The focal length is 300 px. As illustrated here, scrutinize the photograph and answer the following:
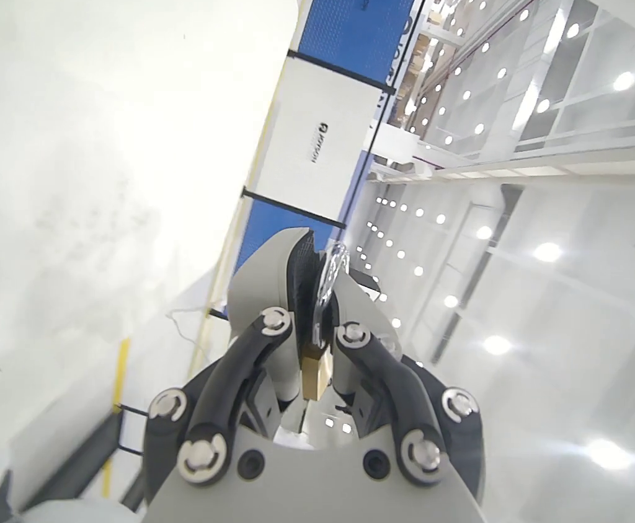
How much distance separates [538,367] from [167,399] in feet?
16.988

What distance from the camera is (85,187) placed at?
228mm

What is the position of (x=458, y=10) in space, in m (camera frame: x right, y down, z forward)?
(2.919, -5.197, 5.776)

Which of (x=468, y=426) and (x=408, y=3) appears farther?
(x=408, y=3)

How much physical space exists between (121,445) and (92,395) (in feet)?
2.171

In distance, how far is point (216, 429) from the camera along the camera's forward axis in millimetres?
65

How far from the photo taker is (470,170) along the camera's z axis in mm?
5122

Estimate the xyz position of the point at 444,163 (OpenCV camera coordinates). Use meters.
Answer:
(2.577, -1.984, 5.938)

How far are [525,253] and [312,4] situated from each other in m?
4.325

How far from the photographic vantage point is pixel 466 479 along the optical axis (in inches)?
2.38

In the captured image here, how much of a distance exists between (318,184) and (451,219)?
13.457ft

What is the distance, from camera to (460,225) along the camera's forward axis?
567.6cm

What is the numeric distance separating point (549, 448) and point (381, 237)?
17.559 ft

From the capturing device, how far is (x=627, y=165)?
2978mm

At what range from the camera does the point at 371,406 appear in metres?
0.080

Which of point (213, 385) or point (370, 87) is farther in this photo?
point (370, 87)

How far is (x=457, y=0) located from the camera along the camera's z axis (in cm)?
567.2

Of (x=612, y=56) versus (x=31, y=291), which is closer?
(x=31, y=291)

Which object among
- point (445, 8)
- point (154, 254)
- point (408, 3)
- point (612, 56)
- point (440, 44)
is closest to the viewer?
point (154, 254)

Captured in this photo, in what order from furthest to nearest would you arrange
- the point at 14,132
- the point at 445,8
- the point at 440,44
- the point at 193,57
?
the point at 440,44
the point at 445,8
the point at 193,57
the point at 14,132

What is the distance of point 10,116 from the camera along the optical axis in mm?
151

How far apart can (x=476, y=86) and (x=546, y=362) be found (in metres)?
5.032

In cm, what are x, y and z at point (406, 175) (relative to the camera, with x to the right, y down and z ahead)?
(210.9, -204.8, 696.9)
